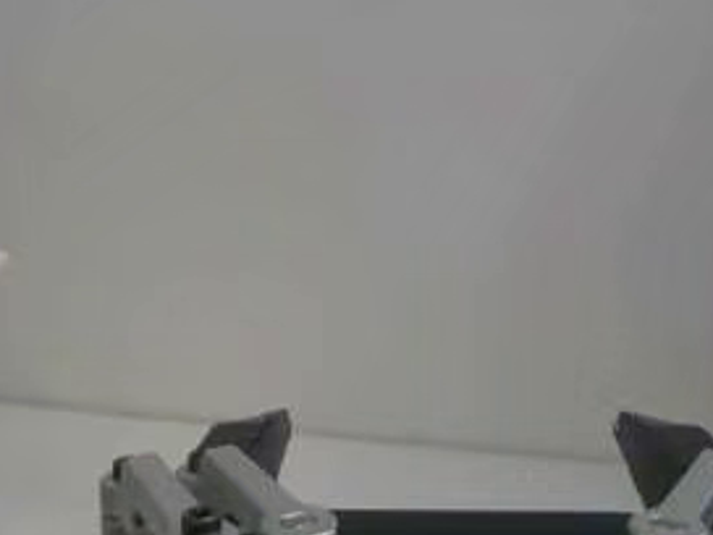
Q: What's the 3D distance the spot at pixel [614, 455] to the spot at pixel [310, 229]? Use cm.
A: approx. 29 cm
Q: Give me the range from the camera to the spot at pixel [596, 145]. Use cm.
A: approx. 61 cm
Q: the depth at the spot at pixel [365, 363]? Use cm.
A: approx. 68 cm
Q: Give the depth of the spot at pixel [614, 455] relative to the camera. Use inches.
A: approx. 26 in
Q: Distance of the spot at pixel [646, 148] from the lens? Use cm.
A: approx. 60 cm
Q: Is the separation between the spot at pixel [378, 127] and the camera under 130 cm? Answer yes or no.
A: yes
